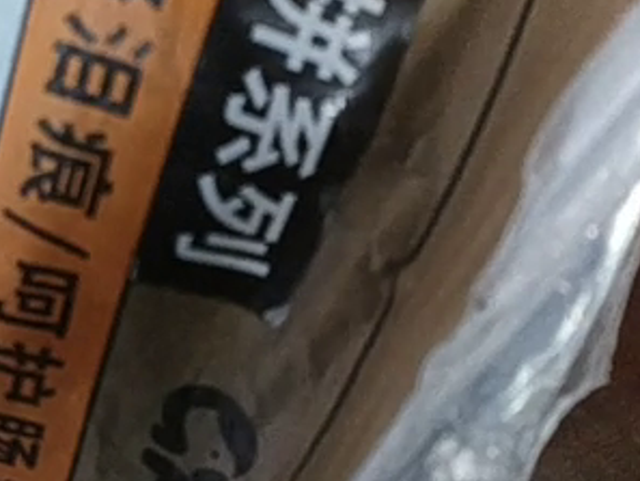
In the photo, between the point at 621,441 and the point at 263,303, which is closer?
the point at 263,303

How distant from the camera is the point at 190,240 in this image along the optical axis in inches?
3.22

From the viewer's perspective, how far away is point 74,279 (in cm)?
8.2

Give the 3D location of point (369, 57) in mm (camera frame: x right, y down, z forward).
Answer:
(6, -20, 77)

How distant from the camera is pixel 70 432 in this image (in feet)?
0.290

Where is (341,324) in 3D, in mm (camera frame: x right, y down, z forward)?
(3, 10, 91)

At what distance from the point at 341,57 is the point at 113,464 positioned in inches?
2.34

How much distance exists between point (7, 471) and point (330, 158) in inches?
2.37

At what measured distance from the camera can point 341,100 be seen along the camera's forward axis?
0.078 meters

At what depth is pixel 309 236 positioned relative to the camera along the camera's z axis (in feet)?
0.278

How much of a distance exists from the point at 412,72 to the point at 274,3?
0.057 ft

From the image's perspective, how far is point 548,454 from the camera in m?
0.130

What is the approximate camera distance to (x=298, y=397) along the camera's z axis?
92 mm

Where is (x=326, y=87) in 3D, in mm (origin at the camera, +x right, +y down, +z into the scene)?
(1, -16, 77)

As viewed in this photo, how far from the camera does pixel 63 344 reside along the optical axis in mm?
84

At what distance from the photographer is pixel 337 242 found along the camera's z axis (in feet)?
0.284

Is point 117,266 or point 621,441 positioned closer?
point 117,266

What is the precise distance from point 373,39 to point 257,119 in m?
0.015

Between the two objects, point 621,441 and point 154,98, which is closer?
point 154,98

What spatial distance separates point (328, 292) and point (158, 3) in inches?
1.56
